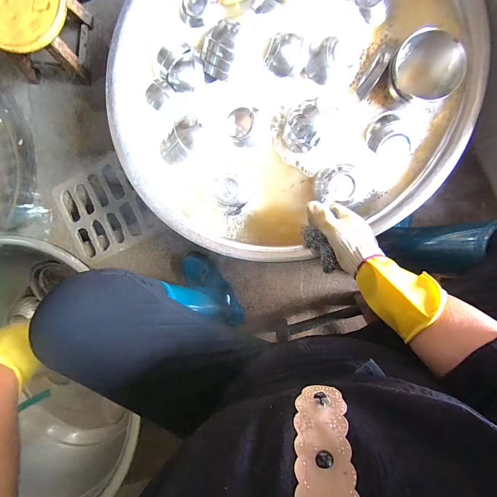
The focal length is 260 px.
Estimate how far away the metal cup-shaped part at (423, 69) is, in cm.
48.2
